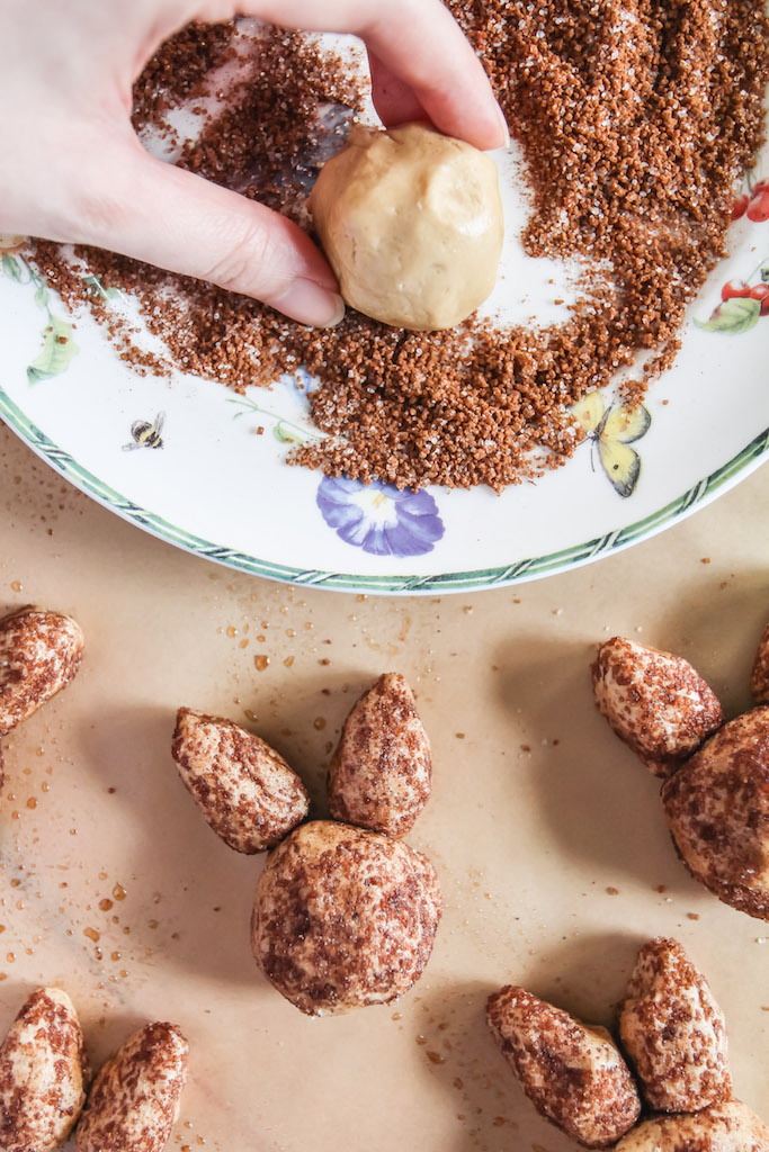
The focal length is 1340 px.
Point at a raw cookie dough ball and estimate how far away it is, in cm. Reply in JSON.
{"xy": [410, 226], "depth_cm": 24.1}
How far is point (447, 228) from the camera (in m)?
0.240
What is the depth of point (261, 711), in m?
0.277
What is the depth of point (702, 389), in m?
0.259
